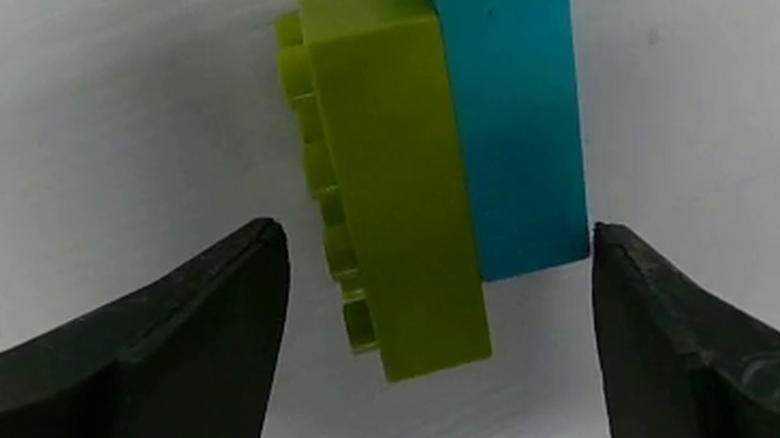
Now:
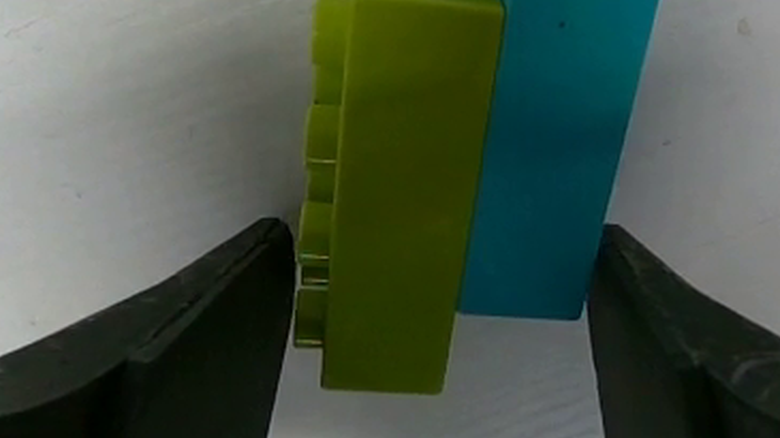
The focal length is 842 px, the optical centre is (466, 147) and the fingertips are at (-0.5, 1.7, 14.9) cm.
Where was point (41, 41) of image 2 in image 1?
[2, 58]
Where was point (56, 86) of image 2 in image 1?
[18, 101]
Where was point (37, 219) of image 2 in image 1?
out of view
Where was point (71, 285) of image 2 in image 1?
[33, 296]
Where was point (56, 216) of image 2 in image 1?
[18, 228]
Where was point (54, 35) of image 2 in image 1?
[15, 51]
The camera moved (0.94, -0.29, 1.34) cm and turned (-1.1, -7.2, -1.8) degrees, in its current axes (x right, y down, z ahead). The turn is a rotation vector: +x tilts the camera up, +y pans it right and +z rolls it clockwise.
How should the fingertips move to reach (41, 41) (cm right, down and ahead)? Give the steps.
Same point in image 1: (2, 58)
Lens distortion: small
With the camera's turn undone = (2, 58) rotated by (1.1, 7.2, 1.8) degrees = (134, 35)
Disparity in x = 134 - 41 = 93 px
Pixels from centre = 134 - 466 = -332 px
Depth = (focal length * move right - pixels from centre * move ahead) / disparity = (842 * 0.94 - (-332) * 1.34) / 93 = (791.48 - (-444.88)) / 93 = 1236.36 / 93 = 13.3 cm
Right of the camera = (x - centre x) * depth / focal length = (41 - 466) * 13.3 / 842 = -6.7 cm
Down from the camera = (y - centre y) * depth / focal length = (41 - 147) * 13.3 / 842 = -1.7 cm
From the fingertips = (right, down, depth) - fingertips = (-6.7, -1.7, 13.3) - (-0.5, 1.7, 14.9) = (-6.2, -3.4, -1.6) cm
Between the fingers? no
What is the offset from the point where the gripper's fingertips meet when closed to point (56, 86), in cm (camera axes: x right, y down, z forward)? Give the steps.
Same point in image 1: (18, 101)
Lens distortion: small
With the camera's turn undone = (18, 101) rotated by (1.1, 7.2, 1.8) degrees = (147, 76)
Disparity in x = 147 - 56 = 91 px
Pixels from centre = 147 - 466 = -319 px
Depth = (focal length * move right - pixels from centre * move ahead) / disparity = (842 * 0.94 - (-319) * 1.34) / 91 = (791.48 - (-427.46)) / 91 = 1218.94 / 91 = 13.4 cm
Right of the camera = (x - centre x) * depth / focal length = (56 - 466) * 13.4 / 842 = -6.5 cm
Down from the camera = (y - centre y) * depth / focal length = (86 - 147) * 13.4 / 842 = -1.0 cm
From the fingertips = (right, down, depth) - fingertips = (-6.5, -1.0, 13.4) - (-0.5, 1.7, 14.9) = (-6.0, -2.7, -1.5) cm
Between the fingers? no
